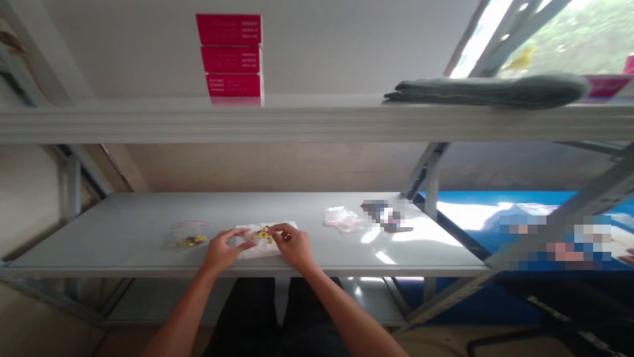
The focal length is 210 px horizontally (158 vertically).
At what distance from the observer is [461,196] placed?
869mm

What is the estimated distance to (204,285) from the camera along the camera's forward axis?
1.093ft

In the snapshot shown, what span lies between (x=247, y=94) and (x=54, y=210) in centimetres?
78.4

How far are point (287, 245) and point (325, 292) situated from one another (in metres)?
0.131

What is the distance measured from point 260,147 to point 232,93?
51.2cm

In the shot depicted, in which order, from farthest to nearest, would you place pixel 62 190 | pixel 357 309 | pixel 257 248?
pixel 62 190 > pixel 257 248 > pixel 357 309

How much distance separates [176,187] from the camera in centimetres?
94.4

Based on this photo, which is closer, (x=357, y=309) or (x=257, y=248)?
(x=357, y=309)

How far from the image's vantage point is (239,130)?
84.0 centimetres

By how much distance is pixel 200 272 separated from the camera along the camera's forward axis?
1.158 ft

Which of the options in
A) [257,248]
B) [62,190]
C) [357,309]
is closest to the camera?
[357,309]

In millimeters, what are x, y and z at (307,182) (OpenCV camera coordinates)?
(-56, 30, 1113)

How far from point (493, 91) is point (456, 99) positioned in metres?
0.029

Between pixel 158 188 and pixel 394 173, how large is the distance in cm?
121.9

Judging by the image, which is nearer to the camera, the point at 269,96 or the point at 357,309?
the point at 357,309

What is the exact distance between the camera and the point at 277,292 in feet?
1.814

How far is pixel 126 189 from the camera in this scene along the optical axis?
78.1 centimetres

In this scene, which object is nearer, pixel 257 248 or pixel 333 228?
pixel 257 248

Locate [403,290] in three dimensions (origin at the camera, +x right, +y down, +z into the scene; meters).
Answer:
(0.344, 0.608, 0.891)

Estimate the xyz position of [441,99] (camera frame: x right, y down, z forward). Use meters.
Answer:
(0.139, -0.121, 0.286)

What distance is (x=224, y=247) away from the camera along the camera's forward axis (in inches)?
15.83

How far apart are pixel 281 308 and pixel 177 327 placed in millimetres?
299

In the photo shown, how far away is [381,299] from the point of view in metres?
0.953
